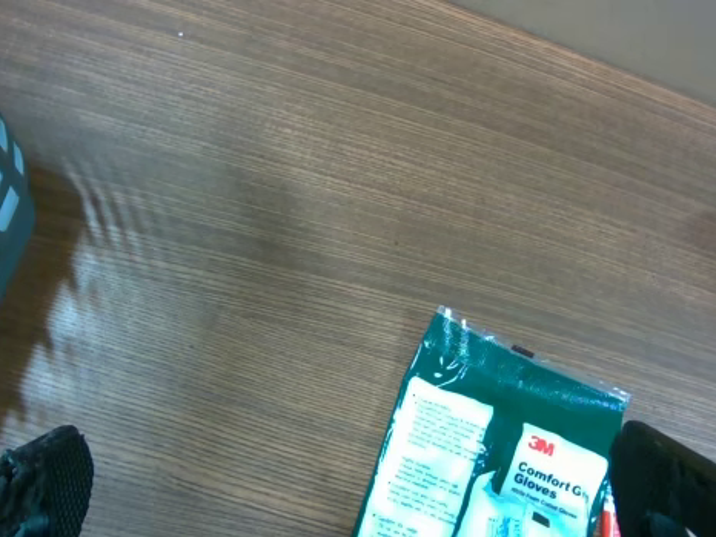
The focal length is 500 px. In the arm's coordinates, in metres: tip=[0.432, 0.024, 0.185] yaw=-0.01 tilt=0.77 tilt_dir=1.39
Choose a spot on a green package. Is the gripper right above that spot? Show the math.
Green package: at (489, 480)
Spot straight below the gripper: (291, 438)
Error right in the image ≈ 0.111 m
Error up in the image ≈ -0.022 m
Image right, in the arm's axes = (cos(yaw), sin(yaw)) = (cos(-0.01), sin(-0.01)) = (1.000, -0.010)
Image up, in the arm's axes = (-sin(yaw), cos(yaw)) = (0.010, 1.000)
Move = error right · image right + error up · image up = 0.111 · (1.000, -0.010) + (-0.022) · (0.010, 1.000) = (0.111, -0.023) m
Goal = tip + move = (0.432, 0.024) + (0.111, -0.023) = (0.543, 0.001) m
Length of the move = √(0.111² + (-0.023)²) = 0.113 m
Lined up (within 0.02 m)? 0.113 ≥ 0.02, so no
